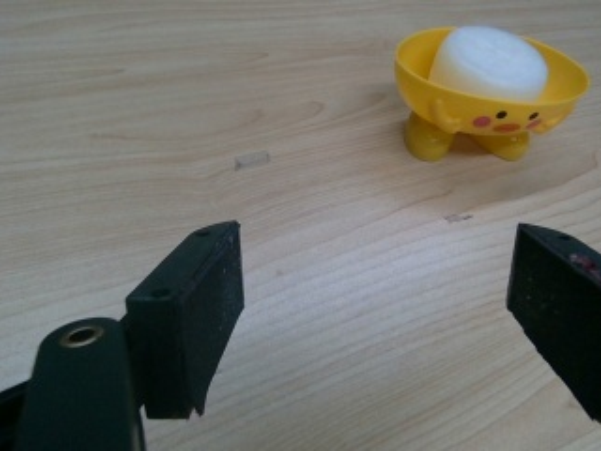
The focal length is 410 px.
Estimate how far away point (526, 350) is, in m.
0.20
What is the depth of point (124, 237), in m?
0.20
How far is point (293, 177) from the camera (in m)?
0.24
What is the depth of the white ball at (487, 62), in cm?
23.5
